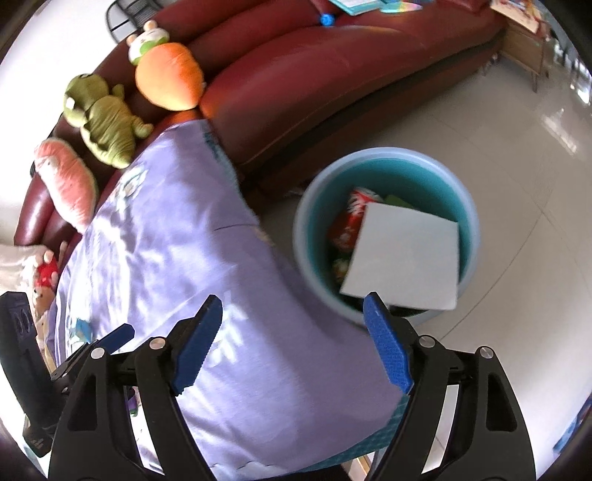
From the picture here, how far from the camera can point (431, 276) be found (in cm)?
21.5

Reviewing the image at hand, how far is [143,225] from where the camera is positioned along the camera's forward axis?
1.069 ft

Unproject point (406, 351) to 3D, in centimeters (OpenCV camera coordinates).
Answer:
(3.9, 3.9, 6.5)

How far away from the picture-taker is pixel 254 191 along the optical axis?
644mm

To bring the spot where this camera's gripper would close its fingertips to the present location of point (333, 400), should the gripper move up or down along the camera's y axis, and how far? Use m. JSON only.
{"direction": "down", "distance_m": 0.099}

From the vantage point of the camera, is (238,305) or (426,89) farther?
(426,89)

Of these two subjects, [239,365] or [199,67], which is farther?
[199,67]

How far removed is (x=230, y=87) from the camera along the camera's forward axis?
0.56m

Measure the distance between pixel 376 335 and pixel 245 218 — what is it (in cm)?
25.4

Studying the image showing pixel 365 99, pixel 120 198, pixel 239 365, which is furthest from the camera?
pixel 365 99

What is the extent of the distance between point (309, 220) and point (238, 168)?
308 millimetres

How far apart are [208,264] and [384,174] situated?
0.886ft

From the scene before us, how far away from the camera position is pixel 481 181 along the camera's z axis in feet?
1.90

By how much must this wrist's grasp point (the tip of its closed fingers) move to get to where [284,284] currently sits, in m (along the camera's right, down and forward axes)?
(-0.010, 0.013, 0.113)

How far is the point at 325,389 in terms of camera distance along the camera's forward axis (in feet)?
0.53

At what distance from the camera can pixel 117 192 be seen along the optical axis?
1.488 ft

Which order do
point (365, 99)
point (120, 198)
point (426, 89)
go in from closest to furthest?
point (120, 198) < point (365, 99) < point (426, 89)

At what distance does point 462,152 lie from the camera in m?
0.64

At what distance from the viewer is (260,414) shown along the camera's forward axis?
0.16m

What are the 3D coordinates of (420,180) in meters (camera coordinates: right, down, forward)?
(0.184, -0.083, 0.284)

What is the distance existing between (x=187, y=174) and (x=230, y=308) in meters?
0.23

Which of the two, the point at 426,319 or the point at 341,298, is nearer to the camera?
the point at 426,319

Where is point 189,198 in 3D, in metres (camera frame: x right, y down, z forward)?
(-0.145, -0.056, 0.294)

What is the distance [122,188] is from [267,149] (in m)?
0.39

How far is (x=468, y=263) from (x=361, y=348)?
0.494ft

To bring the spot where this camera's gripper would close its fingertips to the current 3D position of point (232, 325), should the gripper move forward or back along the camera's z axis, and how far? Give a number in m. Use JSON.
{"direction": "forward", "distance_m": 0.069}

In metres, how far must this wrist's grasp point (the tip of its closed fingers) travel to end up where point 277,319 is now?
0.08
